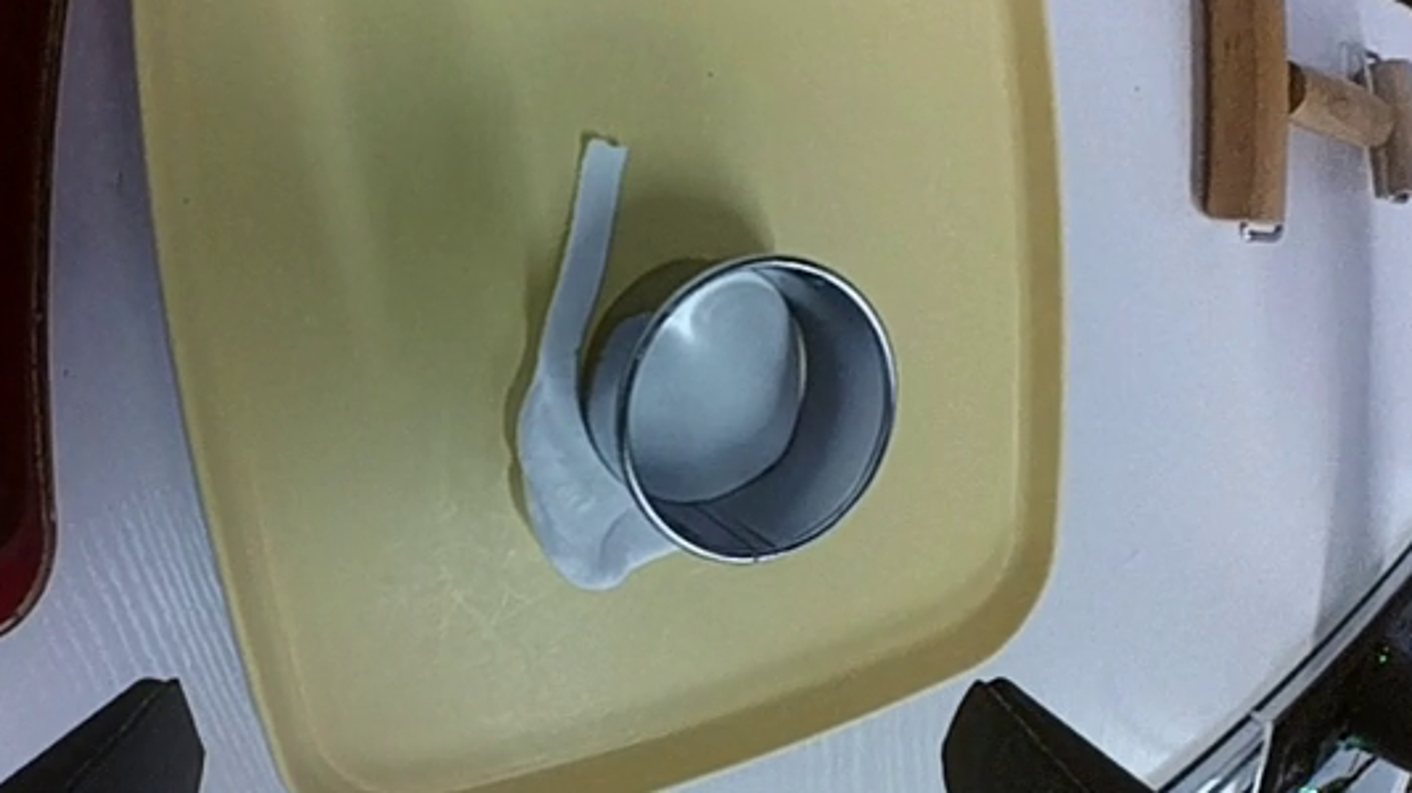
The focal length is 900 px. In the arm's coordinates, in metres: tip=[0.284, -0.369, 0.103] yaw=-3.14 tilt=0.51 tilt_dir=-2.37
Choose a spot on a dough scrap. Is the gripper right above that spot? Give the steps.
Dough scrap: at (564, 455)
Spot straight below the gripper: (411, 482)
Gap right in the image ≈ 0.033 m
Gap up in the image ≈ 0.003 m
Image right, in the arm's axes = (cos(yaw), sin(yaw)) = (cos(-3.14), sin(-3.14)) = (-1.000, -0.002)
Image up, in the arm's axes = (-sin(yaw), cos(yaw)) = (0.002, -1.000)
Move = gap right × image right + gap up × image up = 0.033 × (-1.000, -0.002) + 0.003 × (0.002, -1.000) = (-0.033, -0.003) m
Goal = tip + move = (0.284, -0.369) + (-0.033, -0.003) = (0.251, -0.372) m
Length of the move = √((-0.033)² + (-0.003)²) = 0.033 m
Lined up (within 0.02 m)? 0.033 ≥ 0.02, so no
